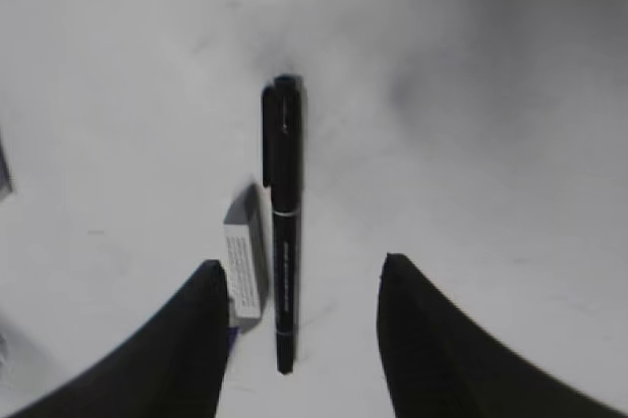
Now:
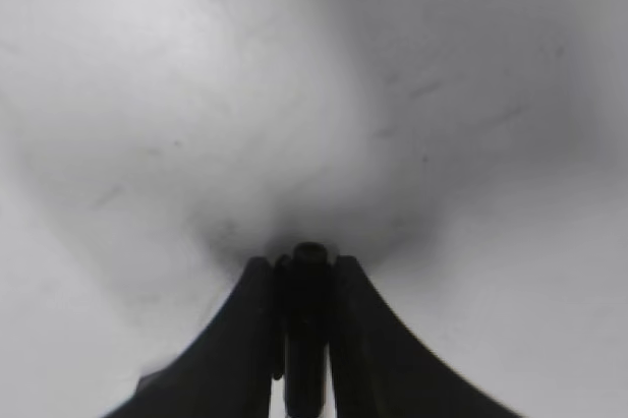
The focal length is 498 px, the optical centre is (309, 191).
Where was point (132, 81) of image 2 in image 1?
out of view
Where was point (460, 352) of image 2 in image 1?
[454, 174]
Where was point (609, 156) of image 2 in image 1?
[559, 1]
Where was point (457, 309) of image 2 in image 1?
[449, 136]
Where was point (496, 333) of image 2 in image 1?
[481, 157]
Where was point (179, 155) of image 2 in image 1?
[246, 9]
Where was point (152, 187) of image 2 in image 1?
[228, 35]
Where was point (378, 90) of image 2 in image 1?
out of view
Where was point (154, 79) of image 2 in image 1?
out of view
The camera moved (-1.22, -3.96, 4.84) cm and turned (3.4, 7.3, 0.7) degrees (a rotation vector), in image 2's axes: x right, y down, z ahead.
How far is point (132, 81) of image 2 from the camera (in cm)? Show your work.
Match in image 1: out of view, so can't triangulate
Depth by eye ≈ 10.0 cm
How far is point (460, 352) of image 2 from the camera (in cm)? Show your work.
Match in image 1: (454, 174)
Lens distortion: small
Without the rotation = (454, 174) rotated by (-3.4, -7.3, -0.7) degrees = (387, 202)
Disparity in y = 202 − 352 = -150 px
Pixels from centre = 202 − 191 = 11 px
Depth = (focal length × move down − pixels from centre × move ahead) / disparity = (498 × (-3.96) − 11 × 4.84) / (-150) = (-1972.08 − 53.24) / (-150) = -2025.32 / (-150) = 13.5 cm
